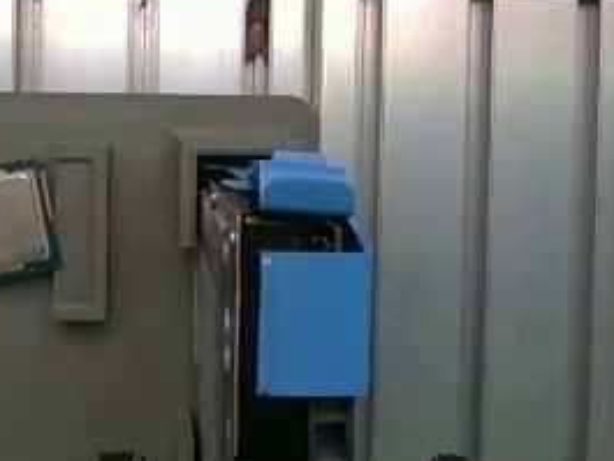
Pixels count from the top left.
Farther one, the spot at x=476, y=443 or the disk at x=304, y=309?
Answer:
the spot at x=476, y=443
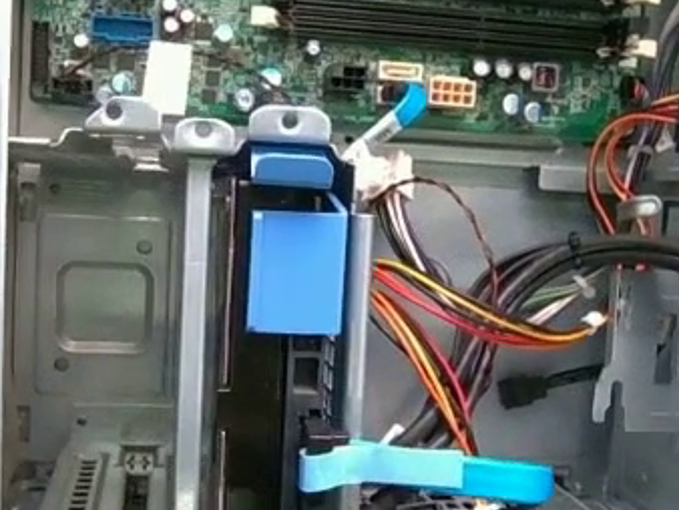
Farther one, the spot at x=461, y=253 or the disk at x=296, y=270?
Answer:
the spot at x=461, y=253
